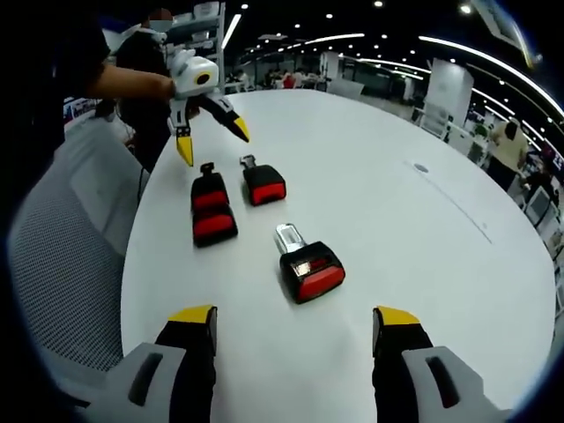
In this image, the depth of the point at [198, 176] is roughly 0.32 m.
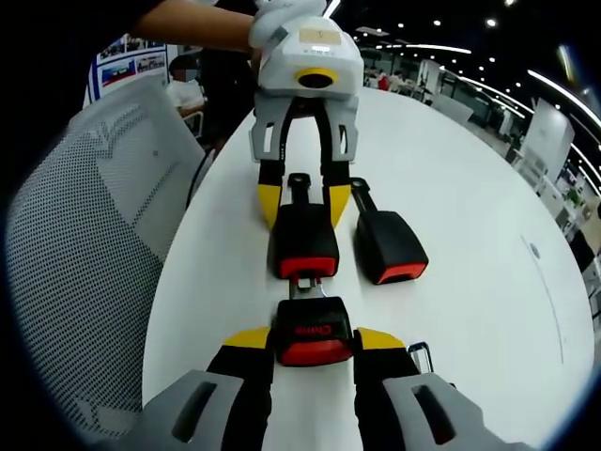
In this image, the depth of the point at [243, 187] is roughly 0.25 m.
